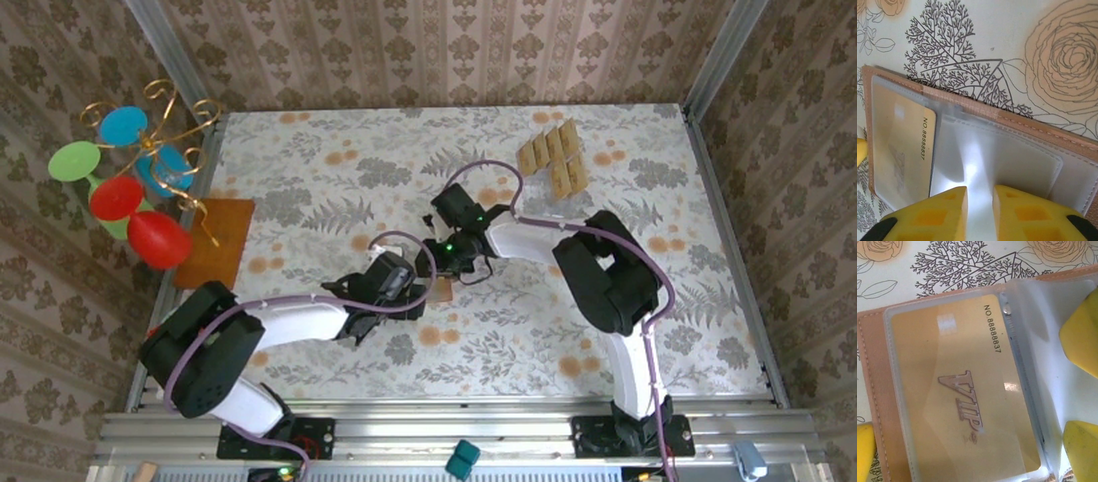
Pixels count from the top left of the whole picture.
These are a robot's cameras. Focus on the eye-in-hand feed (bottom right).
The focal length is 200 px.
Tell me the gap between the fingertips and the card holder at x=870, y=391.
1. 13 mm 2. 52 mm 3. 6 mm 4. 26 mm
2. 52 mm
